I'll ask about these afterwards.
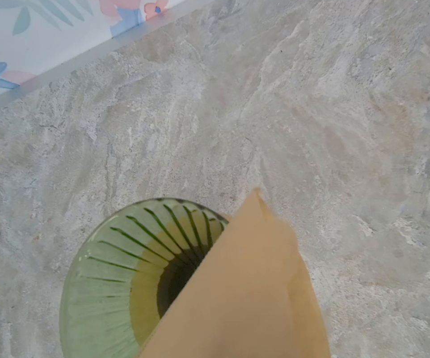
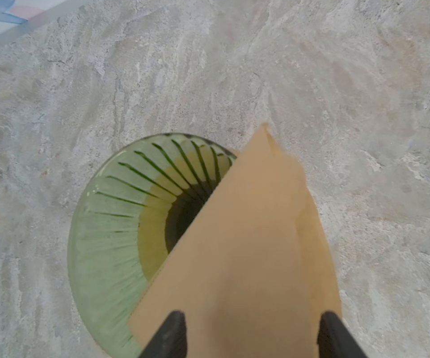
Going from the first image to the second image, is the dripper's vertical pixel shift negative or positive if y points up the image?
positive

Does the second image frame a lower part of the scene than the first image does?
yes

